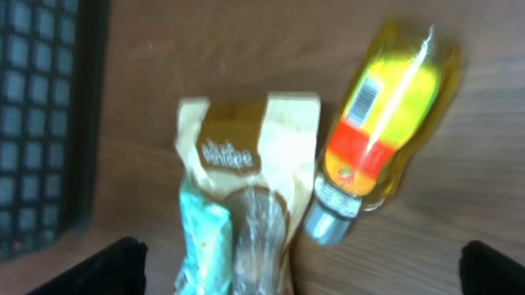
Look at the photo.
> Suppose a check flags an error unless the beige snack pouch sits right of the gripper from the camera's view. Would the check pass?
no
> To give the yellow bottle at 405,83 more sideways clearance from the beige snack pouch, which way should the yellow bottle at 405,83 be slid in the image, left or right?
right
